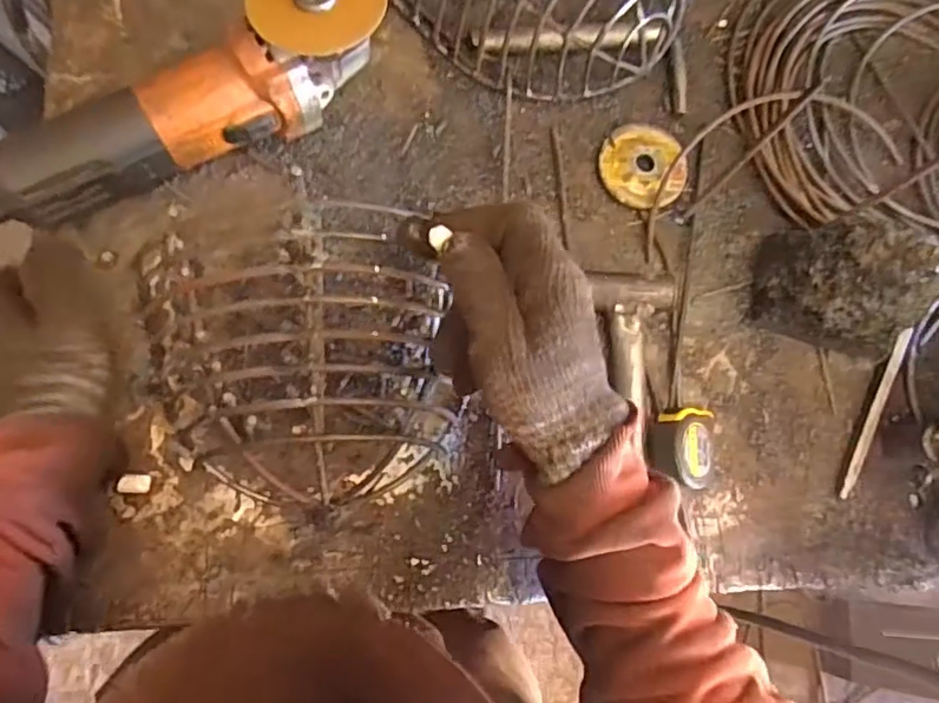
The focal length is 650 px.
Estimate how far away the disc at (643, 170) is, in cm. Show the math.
Endpoints: (597, 168), (688, 168)
Physical size ~ 7.6 cm
Size in pixels = 688 - 597 = 91 px
Distance from the camera = focal length * physical size / size in pixels = 650 * 7.6 / 91 = 54.3 cm
